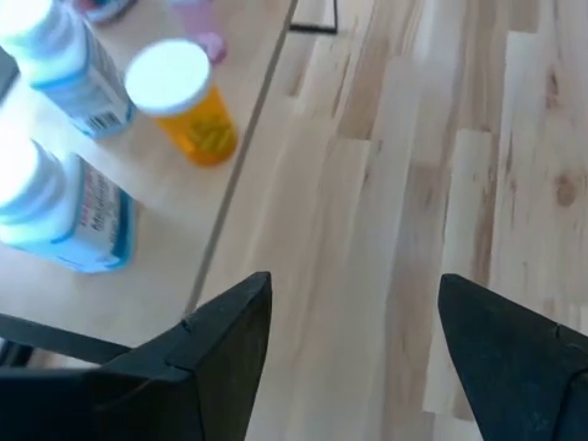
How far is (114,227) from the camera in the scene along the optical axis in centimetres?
23.1

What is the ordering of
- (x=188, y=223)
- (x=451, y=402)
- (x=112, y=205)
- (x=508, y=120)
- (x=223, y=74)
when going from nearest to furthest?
(x=112, y=205), (x=188, y=223), (x=223, y=74), (x=451, y=402), (x=508, y=120)

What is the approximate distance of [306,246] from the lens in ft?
1.293

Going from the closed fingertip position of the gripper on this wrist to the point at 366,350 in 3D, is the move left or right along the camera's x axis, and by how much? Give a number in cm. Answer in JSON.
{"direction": "right", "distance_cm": 4.6}

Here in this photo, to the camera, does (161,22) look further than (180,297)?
Yes

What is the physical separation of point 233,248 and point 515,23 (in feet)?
1.375

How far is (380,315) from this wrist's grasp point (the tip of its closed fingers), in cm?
26.5

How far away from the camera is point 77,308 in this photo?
9.63 inches

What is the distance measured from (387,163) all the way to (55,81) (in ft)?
0.960

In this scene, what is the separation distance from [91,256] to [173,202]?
0.059 meters

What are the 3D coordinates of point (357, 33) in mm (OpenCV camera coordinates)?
(78, -230, 484)

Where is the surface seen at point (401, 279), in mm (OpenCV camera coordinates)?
(101, 56, 366)

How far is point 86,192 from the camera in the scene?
0.210 m

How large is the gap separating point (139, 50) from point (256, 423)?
0.320 meters

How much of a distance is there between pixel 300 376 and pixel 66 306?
19.6 cm

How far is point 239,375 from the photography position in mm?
79

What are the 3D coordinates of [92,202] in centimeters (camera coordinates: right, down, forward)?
(-10.4, -0.9, 21.5)

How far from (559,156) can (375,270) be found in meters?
0.223

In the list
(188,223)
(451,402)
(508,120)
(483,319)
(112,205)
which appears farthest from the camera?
(508,120)

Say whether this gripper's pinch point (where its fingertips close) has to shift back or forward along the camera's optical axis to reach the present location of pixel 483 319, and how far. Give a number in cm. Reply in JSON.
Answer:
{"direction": "back", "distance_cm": 2.9}

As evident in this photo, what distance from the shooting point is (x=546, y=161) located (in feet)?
1.254

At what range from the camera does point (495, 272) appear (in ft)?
1.156

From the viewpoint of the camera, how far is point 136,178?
0.274m

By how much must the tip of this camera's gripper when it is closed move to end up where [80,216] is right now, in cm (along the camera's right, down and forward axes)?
(-12.5, -2.2, 9.7)

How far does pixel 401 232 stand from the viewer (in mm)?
383

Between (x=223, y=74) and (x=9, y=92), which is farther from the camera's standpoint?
(x=9, y=92)

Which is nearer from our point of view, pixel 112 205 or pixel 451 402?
pixel 112 205
